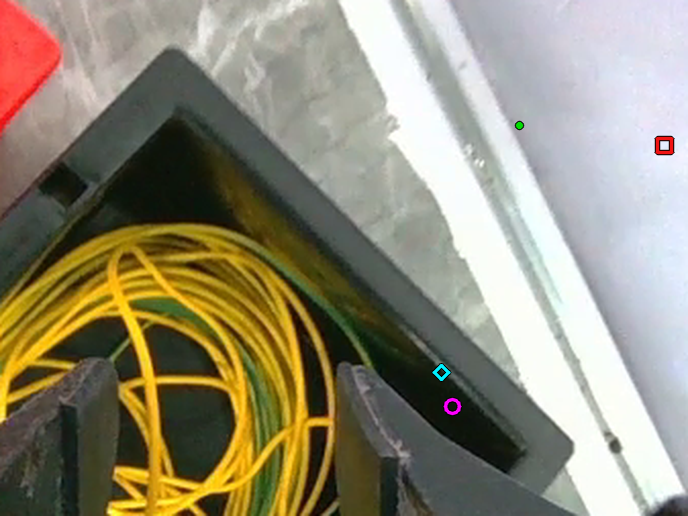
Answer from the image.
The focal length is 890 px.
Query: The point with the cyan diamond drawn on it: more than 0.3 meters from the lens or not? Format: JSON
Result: {"answer": false}
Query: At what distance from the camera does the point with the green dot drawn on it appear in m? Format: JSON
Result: {"answer_m": 0.323}
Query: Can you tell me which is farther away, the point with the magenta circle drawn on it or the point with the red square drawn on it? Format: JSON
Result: {"answer": "point with the red square drawn on it"}
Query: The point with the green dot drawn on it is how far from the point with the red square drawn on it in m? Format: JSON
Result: {"answer_m": 0.063}
